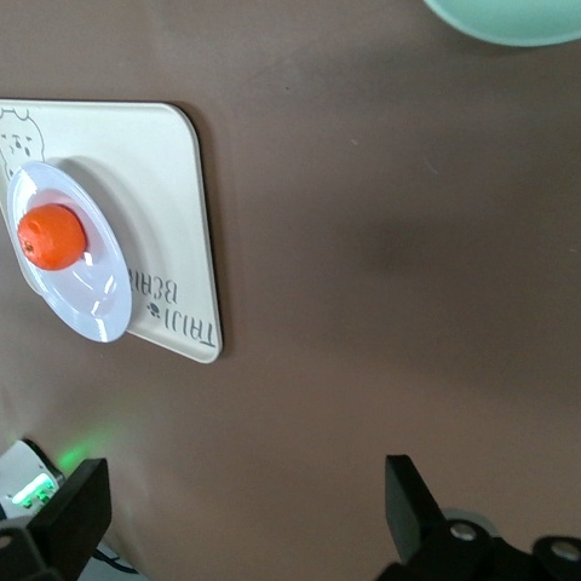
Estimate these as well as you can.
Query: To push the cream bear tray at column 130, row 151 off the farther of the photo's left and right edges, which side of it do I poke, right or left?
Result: left
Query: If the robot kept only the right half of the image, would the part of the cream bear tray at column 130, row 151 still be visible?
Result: no
